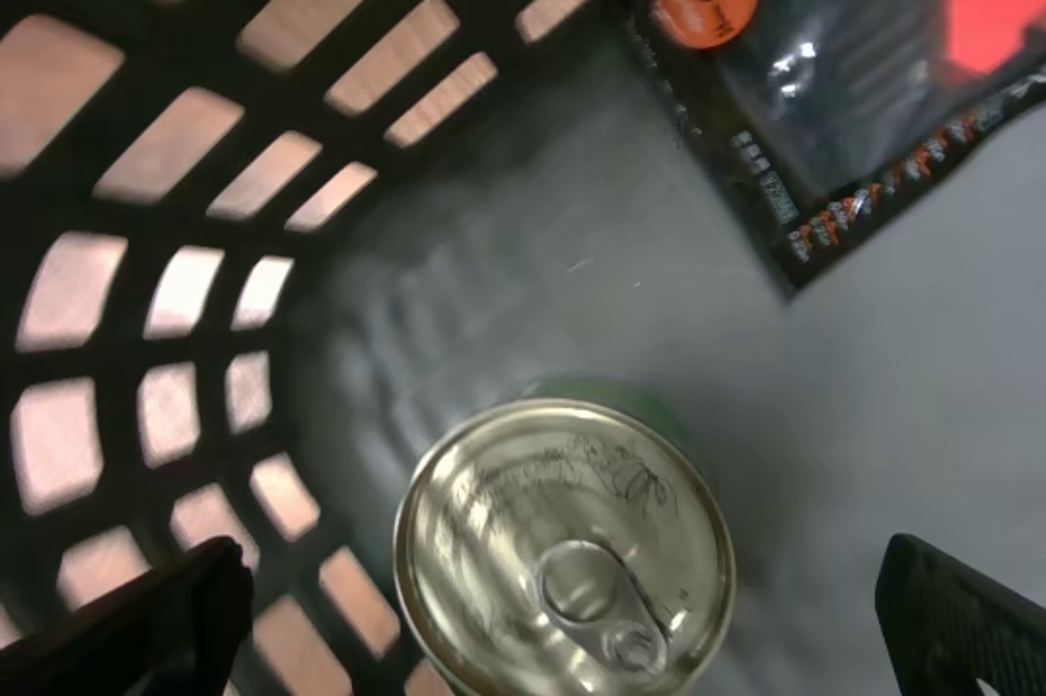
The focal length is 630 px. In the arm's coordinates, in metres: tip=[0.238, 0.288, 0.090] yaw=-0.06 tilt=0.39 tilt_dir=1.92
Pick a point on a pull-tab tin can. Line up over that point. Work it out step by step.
Pull-tab tin can: at (566, 570)
Going straight down, the gripper lands at: (586, 494)
Gap right in the image ~ -0.004 m
Gap up in the image ~ -0.017 m
Image right, in the arm's axes = (cos(yaw), sin(yaw)) = (cos(-0.06), sin(-0.06)) = (0.998, -0.060)
Image up, in the arm's axes = (-sin(yaw), cos(yaw)) = (0.060, 0.998)
Move = gap right * image right + gap up * image up = -0.004 * (0.998, -0.060) + (-0.017) * (0.060, 0.998) = (-0.005, -0.017) m
Goal = tip + move = (0.238, 0.288) + (-0.005, -0.017) = (0.233, 0.271) m
Length of the move = sqrt((-0.005)**2 + (-0.017)**2) = 0.018 m
Lined up before the move (within 0.02 m)? 0.018 < 0.02, so yes
